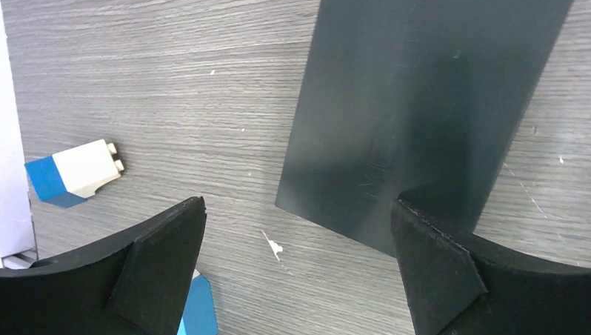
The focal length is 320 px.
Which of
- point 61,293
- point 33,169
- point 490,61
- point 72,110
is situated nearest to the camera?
point 61,293

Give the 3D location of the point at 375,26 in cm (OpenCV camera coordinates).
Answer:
(3.5, -6.2, 14.1)

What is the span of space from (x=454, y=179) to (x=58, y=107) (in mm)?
347

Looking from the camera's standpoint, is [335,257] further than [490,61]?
Yes

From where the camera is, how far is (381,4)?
138mm

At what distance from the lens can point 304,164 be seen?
169mm

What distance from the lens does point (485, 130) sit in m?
0.12

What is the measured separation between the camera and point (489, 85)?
4.80 inches

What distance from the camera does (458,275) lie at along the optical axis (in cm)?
8.4

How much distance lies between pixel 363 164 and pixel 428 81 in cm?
4.7

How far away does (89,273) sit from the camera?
7.1cm

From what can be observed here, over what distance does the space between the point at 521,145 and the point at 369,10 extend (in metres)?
0.10

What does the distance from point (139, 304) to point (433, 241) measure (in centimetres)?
9.1

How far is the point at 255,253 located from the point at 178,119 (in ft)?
0.37

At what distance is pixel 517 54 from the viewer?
11.7 cm

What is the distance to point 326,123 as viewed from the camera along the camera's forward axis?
6.25 inches

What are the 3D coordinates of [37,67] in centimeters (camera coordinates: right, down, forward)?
(-25.0, -9.7, 31.2)

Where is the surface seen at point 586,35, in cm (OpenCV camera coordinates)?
(12.2, -5.5, 13.1)

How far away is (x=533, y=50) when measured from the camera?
0.375ft

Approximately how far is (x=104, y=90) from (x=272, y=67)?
166 millimetres

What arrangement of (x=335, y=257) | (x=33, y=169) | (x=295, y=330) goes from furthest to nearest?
(x=33, y=169) > (x=295, y=330) > (x=335, y=257)

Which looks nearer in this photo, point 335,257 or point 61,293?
point 61,293
